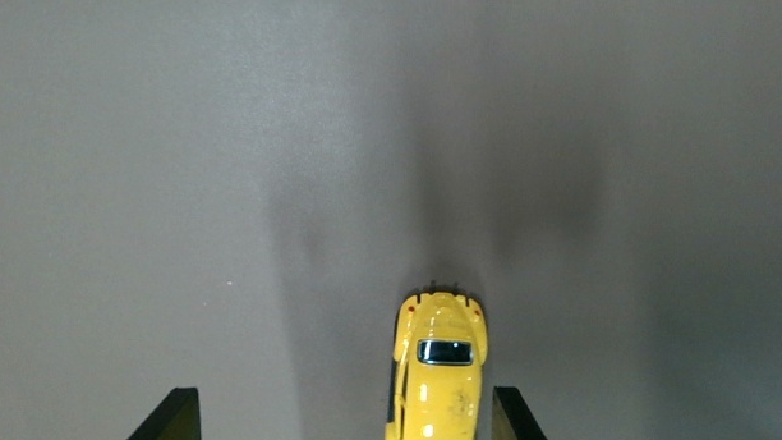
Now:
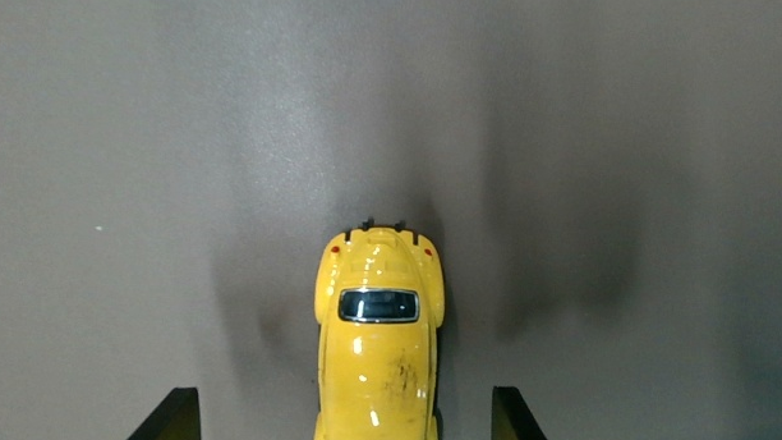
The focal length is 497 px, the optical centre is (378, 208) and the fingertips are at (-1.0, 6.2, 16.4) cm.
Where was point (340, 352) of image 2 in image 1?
[415, 384]
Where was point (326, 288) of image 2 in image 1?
[404, 336]
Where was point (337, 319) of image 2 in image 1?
[415, 360]
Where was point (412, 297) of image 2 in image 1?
[467, 347]
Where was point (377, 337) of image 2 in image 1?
[443, 374]
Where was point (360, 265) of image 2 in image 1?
[430, 322]
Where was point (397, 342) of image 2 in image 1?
[457, 379]
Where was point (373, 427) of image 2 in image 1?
[437, 437]
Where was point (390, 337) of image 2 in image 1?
[452, 374]
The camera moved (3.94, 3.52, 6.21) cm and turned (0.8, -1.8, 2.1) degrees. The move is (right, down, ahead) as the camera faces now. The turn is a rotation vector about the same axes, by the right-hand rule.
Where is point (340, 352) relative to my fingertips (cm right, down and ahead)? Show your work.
In image 1: (415, 384)
Lens distortion: small
Corrected for the turn = (415, 384) rotated by (-0.8, 1.8, -2.1) degrees = (438, 391)
Parallax in x = 438 − 340 = 98 px
Pixels from centre = 438 − 378 = 60 px
Depth = (focal length × move right − pixels from centre × move ahead) ÷ parallax = (497 × 3.94 − 60 × 6.21) ÷ 98 = (1958.18 − 372.6) ÷ 98 = 1585.58 ÷ 98 = 16.2 cm
Right of the camera = (x − centre x) × depth ÷ focal length = (340 − 378) × 16.2 ÷ 497 = -1.2 cm
Down from the camera = (y − centre y) × depth ÷ focal length = (352 − 208) × 16.2 ÷ 497 = 4.7 cm
From the fingertips = (right, down, depth) − fingertips = (-1.2, 4.7, 16.2) − (-1.0, 6.2, 16.4) = (-0.2, -1.5, -0.2) cm
Would the fingertips close on that exact spot? maybe
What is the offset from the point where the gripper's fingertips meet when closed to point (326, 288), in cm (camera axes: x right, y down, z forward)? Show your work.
In image 1: (404, 336)
Lens distortion: small
Corrected for the turn = (404, 336) rotated by (-0.8, 1.8, -2.1) degrees = (425, 342)
Parallax in x = 425 − 326 = 99 px
Pixels from centre = 425 − 378 = 47 px
Depth = (focal length × move right − pixels from centre × move ahead) ÷ parallax = (497 × 3.94 − 47 × 6.21) ÷ 99 = (1958.18 − 291.87) ÷ 99 = 1666.31 ÷ 99 = 16.8 cm
Right of the camera = (x − centre x) × depth ÷ focal length = (326 − 378) × 16.8 ÷ 497 = -1.8 cm
Down from the camera = (y − centre y) × depth ÷ focal length = (288 − 208) × 16.8 ÷ 497 = 2.7 cm
From the fingertips = (right, down, depth) − fingertips = (-1.8, 2.7, 16.8) − (-1.0, 6.2, 16.4) = (-0.8, -3.5, 0.4) cm
Would the fingertips close on that exact spot? no
